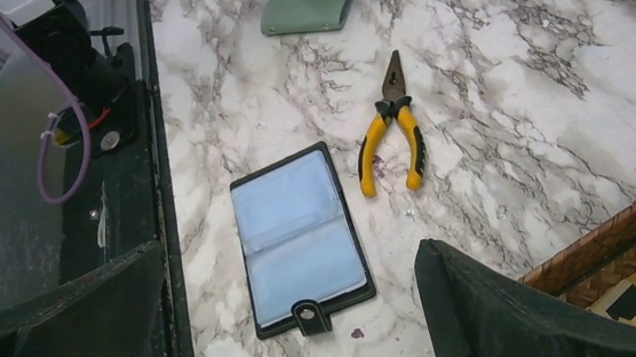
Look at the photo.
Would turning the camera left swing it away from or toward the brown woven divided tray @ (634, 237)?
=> away from
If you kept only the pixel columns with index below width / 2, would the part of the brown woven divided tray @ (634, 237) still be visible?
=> no
